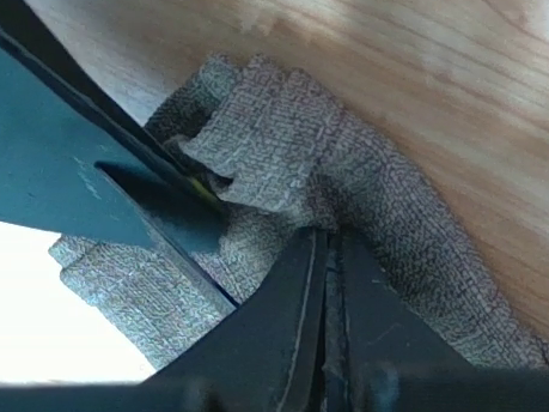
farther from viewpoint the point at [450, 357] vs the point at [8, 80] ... the point at [8, 80]
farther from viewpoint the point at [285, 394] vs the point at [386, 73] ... the point at [386, 73]
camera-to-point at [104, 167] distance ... 0.144 meters
